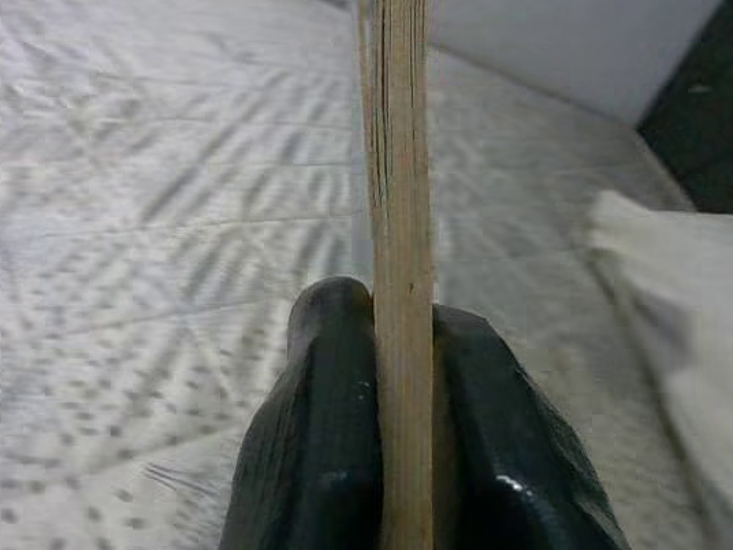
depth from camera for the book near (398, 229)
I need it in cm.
7.1 centimeters.

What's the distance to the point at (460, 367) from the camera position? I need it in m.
0.066 meters.

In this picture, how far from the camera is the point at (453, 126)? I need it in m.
0.943 meters.

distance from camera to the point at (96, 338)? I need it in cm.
36.3 centimeters.

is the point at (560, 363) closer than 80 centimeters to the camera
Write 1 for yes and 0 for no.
1

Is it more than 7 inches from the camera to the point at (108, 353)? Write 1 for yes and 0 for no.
1

